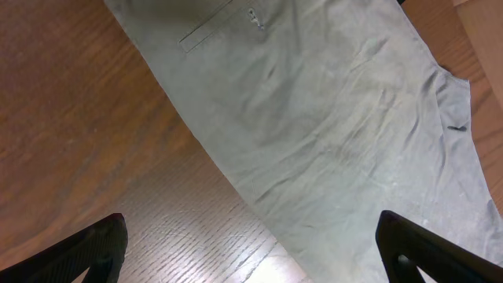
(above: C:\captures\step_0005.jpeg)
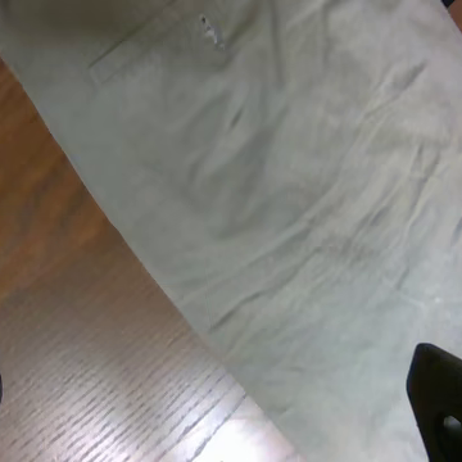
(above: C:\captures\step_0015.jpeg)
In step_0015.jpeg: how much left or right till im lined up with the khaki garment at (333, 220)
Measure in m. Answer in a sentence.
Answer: It's 0.085 metres to the right.
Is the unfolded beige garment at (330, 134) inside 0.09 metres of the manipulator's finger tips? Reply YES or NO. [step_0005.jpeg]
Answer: NO
